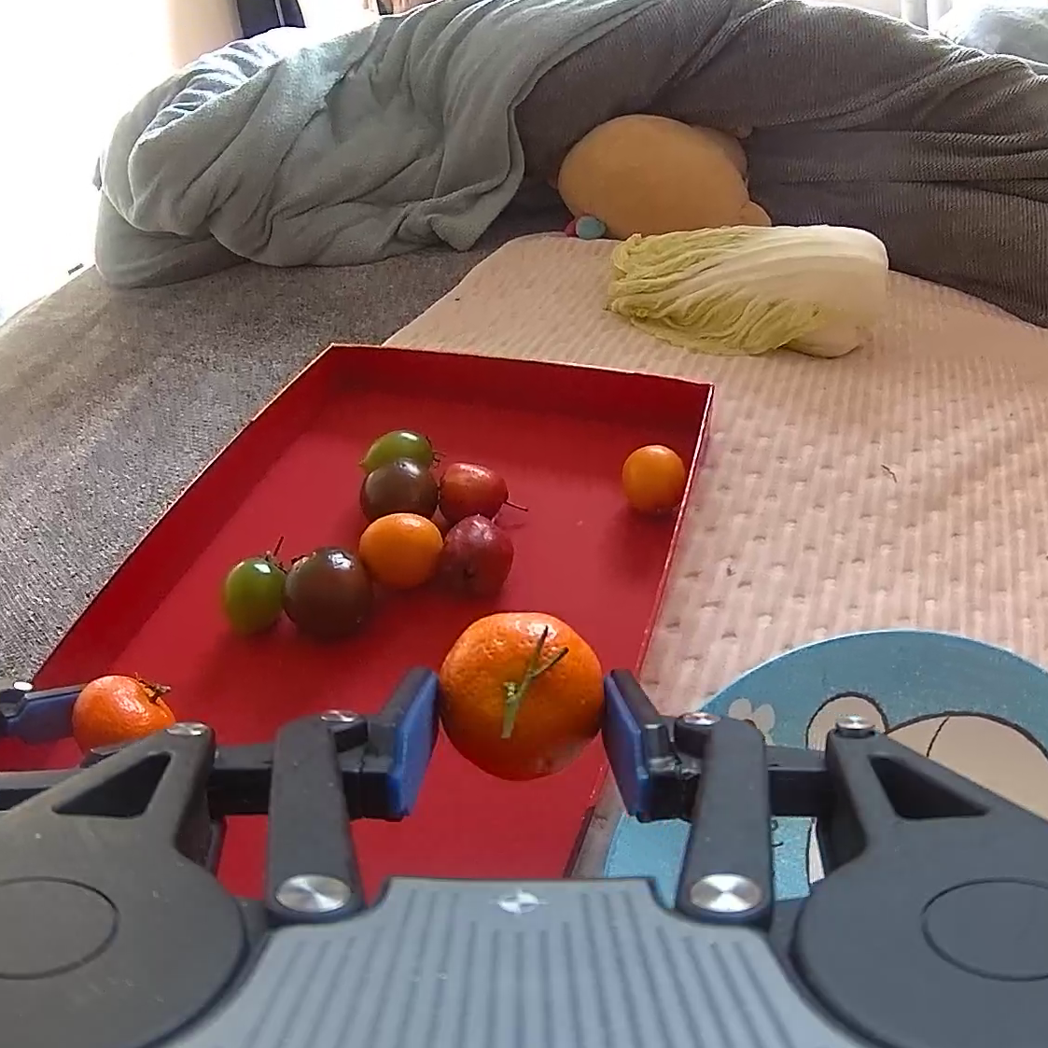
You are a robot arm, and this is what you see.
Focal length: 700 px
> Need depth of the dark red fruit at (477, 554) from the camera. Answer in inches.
11.5 inches
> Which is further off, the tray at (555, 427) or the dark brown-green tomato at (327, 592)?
the tray
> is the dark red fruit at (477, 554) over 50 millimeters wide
no
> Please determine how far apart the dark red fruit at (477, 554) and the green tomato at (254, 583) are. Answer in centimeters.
9.9 centimeters
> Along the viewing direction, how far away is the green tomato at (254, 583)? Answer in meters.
0.291 meters
